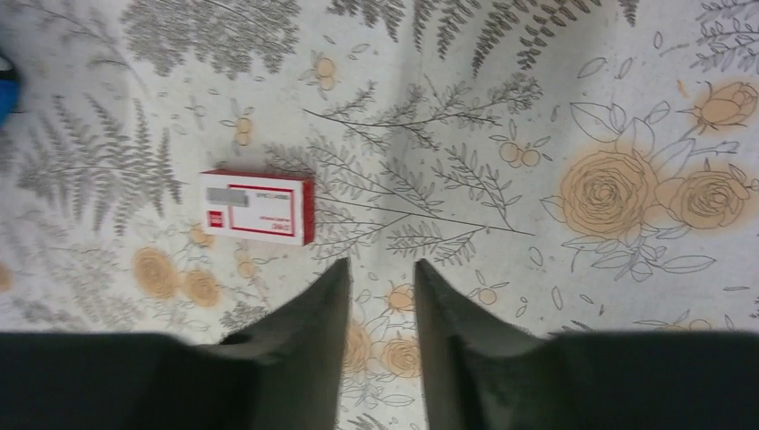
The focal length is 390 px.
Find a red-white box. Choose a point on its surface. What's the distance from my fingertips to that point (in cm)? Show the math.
Where the fingertips would meet: pixel (381, 267), depth ≈ 14.9 cm
Red-white box: pixel (257, 206), depth ≈ 22.0 cm
Forward = object depth − fingertip depth = 22.0 − 14.9 = 7.1 cm
Right of the fingertips ≈ -7.1 cm
Down from the fingertips ≈ -2.6 cm
Distance = √(forward² + right² + down²) = √(7.1² + (-7.1)² + (-2.6)²) = 10.4 cm
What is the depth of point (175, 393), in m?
0.03
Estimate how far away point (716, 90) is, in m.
0.16
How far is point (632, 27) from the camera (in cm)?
16.3
